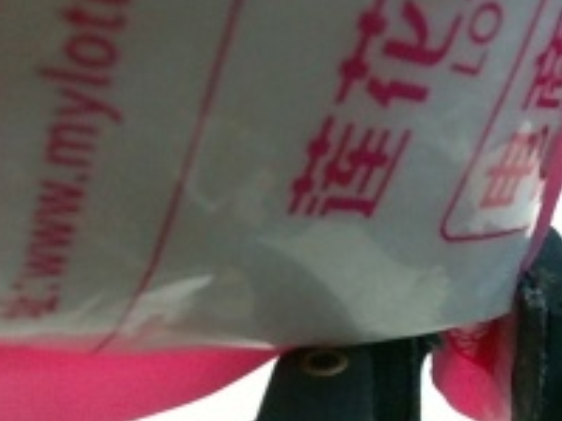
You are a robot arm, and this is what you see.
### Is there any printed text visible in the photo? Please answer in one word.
Yes

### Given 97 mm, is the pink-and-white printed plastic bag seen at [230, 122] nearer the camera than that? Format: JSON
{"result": true}

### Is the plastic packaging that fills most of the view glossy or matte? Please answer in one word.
Glossy

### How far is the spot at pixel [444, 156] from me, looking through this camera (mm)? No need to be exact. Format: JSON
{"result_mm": 61}

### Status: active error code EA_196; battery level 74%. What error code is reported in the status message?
Error code EA_196

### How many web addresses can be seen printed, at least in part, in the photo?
There is one web address partly visible.

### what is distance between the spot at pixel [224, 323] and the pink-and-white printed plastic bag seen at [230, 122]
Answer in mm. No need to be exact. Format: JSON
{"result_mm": 25}

